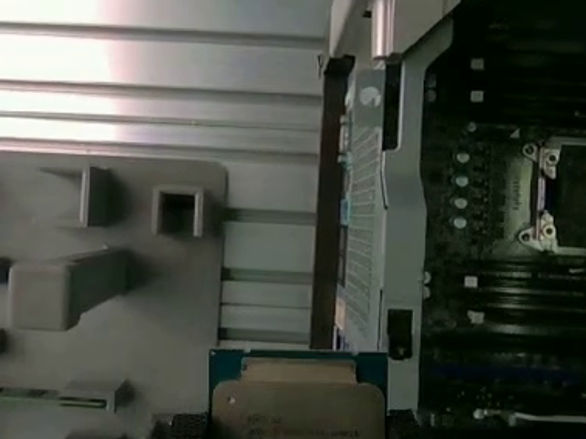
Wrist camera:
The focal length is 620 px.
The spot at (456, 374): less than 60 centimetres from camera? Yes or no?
yes
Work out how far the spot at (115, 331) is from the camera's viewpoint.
40.2 centimetres
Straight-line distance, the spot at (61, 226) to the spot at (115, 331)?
7.8 centimetres
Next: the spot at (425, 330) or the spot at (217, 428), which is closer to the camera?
the spot at (217, 428)
